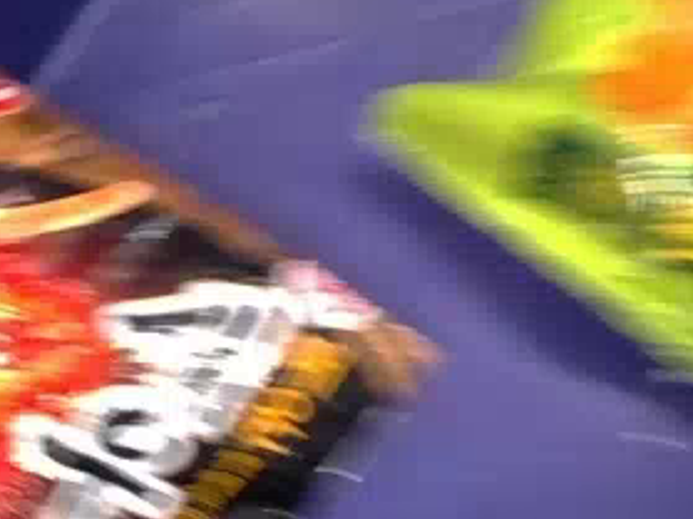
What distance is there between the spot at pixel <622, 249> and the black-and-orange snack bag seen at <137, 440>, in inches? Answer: 5.9in
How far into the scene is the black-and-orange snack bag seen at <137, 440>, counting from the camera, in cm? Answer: 26.6cm
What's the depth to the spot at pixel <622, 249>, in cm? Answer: 29.0cm
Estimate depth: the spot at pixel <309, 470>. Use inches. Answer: 11.2in
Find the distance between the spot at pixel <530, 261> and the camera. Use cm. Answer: 32.3cm
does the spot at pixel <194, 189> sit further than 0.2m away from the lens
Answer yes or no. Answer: Yes
